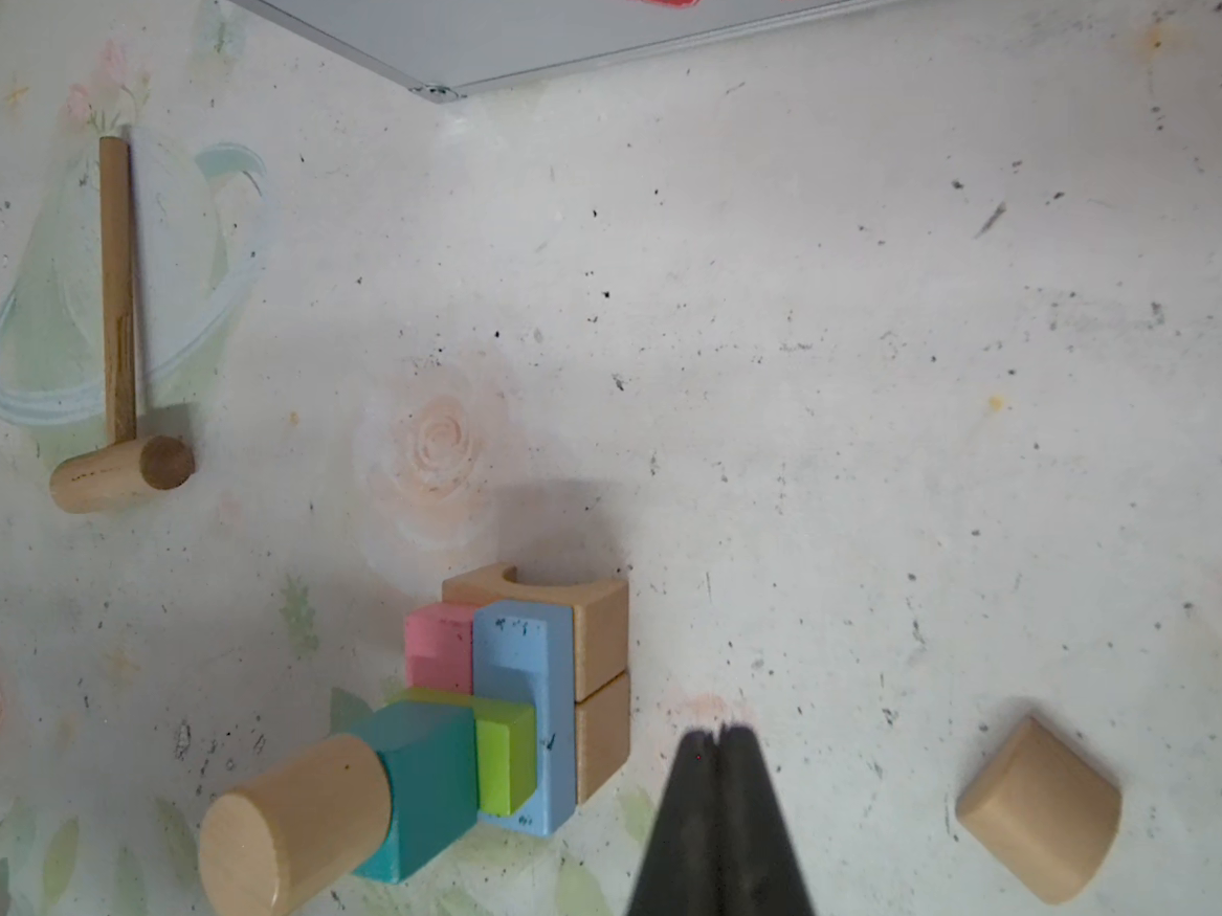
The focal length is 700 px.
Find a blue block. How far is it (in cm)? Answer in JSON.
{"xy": [418, 737], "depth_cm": 18.7}
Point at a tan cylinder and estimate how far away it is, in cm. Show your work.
Position in the image: (300, 824)
Edges: (264, 774), (324, 887)
Size in pixels = sqrt((324 - 264)^2 + (887 - 774)^2) = 128 px
Actual size: about 2.8 cm
Depth = focal length * actual size / size in pixels = 700 * 2.8 / 128 = 15.3 cm
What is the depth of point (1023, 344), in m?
0.20
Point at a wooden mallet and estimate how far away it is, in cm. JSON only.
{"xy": [139, 467], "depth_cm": 32.6}
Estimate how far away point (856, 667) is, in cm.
22.0
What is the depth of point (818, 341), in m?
0.23
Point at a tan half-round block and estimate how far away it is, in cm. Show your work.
Position in the image: (1040, 807)
Edges: (1003, 864), (1086, 764)
Size in pixels = sqrt((1086 - 1003)^2 + (864 - 764)^2) = 130 px
Actual size: about 3.3 cm
Depth = focal length * actual size / size in pixels = 700 * 3.3 / 130 = 17.8 cm
